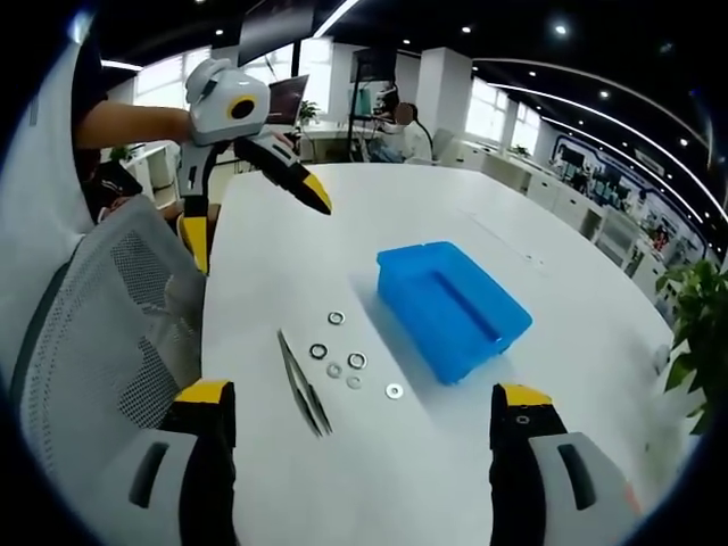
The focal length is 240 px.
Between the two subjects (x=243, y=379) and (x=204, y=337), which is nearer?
(x=243, y=379)

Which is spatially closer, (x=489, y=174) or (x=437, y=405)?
(x=437, y=405)

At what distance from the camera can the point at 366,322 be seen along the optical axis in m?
0.271

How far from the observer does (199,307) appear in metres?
0.278

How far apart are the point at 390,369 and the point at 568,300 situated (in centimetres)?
38.6

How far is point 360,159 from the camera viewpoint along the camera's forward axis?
2301 mm

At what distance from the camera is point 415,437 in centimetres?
17.3

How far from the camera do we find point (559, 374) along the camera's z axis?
8.71 inches

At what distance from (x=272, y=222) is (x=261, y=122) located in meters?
0.260

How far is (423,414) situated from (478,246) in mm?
360

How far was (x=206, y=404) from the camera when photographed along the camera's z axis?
0.074 metres

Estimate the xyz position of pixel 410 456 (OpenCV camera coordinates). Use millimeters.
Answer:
(36, 150, 158)

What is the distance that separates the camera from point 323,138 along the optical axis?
2067mm

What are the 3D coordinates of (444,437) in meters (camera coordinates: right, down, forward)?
(0.069, 0.143, 0.173)

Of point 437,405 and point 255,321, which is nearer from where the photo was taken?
point 437,405

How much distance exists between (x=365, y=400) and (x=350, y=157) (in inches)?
95.43

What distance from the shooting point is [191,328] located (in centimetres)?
24.7

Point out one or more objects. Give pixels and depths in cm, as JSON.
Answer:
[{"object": "washers", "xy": [360, 361], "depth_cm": 23.1}, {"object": "container", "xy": [453, 302], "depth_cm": 30.9}, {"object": "tweezers", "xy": [302, 387], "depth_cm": 20.0}]
